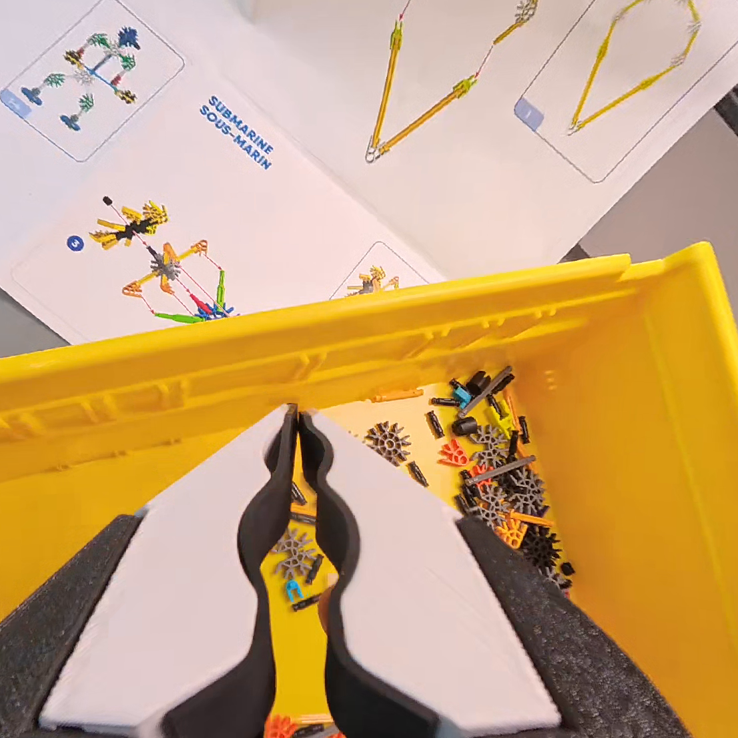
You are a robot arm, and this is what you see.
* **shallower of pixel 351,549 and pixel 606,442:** pixel 351,549
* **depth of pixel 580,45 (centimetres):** 25.2
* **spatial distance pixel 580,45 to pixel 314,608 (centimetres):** 25.4
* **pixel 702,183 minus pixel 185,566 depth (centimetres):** 30.7
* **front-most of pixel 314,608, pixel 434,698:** pixel 434,698
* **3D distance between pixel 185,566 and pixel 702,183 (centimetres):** 40.5
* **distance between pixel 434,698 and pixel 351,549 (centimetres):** 3.2
